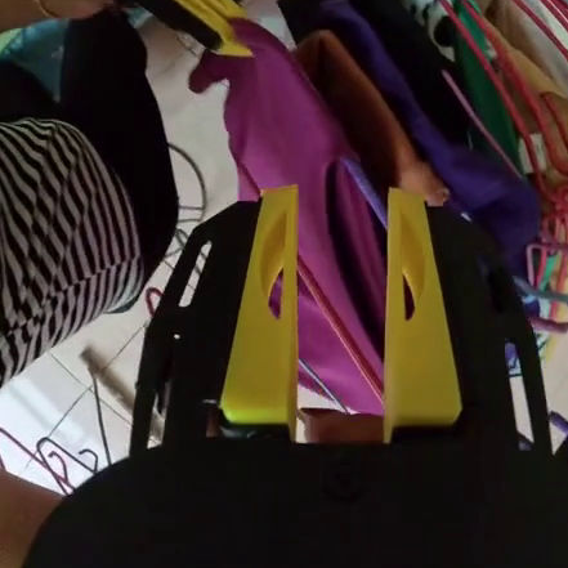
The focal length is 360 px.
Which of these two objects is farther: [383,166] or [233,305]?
[383,166]

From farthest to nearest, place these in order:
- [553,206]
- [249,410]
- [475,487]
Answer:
1. [553,206]
2. [249,410]
3. [475,487]

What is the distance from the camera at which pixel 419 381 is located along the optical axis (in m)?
0.068

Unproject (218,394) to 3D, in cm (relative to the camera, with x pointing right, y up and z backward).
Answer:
(-1.3, -2.2, -7.0)

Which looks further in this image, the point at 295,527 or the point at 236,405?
the point at 236,405

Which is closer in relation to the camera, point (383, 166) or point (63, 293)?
point (383, 166)

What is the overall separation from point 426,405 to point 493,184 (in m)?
0.211

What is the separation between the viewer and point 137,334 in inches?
56.59

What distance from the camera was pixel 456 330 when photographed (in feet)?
0.242

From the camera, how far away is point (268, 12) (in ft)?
3.591

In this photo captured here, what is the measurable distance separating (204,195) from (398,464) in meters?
1.482

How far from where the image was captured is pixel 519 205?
21.4cm

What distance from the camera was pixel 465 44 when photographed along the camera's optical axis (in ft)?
0.797

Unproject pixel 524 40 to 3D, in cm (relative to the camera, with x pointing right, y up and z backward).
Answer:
(24.3, 23.8, -25.7)

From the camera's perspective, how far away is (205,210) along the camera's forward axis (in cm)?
143.9

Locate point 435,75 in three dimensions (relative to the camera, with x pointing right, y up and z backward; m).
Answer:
(0.123, 0.167, -0.245)

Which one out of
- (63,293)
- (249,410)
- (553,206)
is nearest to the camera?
(249,410)

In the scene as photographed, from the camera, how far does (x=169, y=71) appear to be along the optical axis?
4.077 feet

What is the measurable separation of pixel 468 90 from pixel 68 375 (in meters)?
1.745

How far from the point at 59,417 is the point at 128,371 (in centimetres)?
49.7

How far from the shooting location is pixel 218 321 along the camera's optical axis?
8.1 centimetres

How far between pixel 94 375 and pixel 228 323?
5.450 ft
